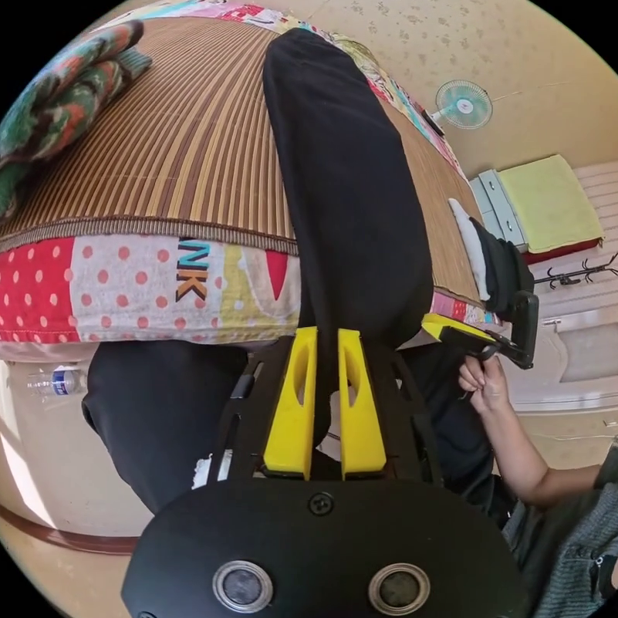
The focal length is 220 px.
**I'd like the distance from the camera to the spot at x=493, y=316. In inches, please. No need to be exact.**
29 in

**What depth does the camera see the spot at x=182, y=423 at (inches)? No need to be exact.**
6 in

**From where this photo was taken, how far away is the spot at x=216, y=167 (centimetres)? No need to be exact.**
18 cm

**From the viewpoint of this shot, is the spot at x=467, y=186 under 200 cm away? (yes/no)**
yes

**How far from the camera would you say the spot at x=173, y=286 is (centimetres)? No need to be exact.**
15 cm

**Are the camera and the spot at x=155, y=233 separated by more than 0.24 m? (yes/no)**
no

